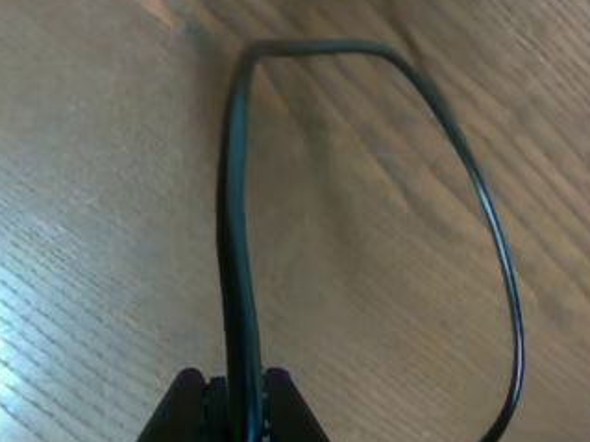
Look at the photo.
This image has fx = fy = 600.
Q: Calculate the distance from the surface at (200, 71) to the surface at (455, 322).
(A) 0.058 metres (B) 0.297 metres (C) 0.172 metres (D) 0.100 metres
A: C
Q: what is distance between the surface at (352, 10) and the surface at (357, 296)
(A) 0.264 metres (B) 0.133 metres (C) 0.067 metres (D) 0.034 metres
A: B
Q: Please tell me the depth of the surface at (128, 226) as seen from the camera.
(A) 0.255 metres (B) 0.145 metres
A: A
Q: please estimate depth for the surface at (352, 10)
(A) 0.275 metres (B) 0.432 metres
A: A
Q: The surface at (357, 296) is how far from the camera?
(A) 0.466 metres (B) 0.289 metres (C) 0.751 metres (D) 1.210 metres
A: B
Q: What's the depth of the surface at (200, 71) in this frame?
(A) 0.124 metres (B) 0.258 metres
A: B
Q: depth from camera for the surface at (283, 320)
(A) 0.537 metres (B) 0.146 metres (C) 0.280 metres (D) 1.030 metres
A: C
